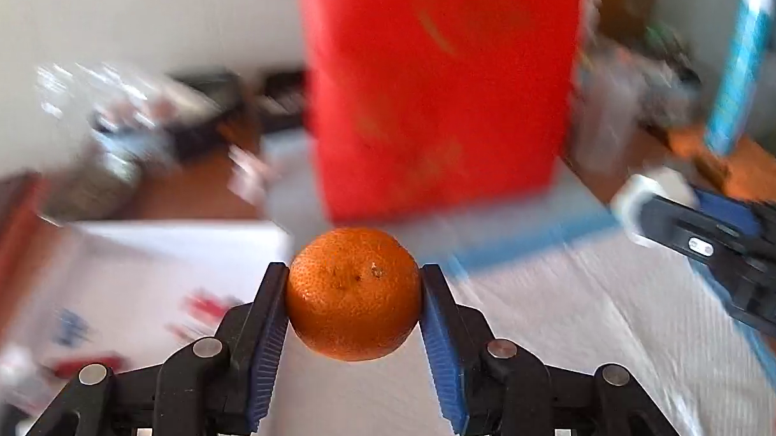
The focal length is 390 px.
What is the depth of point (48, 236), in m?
0.397
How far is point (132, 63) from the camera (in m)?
0.662
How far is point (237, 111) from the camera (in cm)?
56.2
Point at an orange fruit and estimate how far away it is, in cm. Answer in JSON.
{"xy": [351, 284], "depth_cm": 10.1}
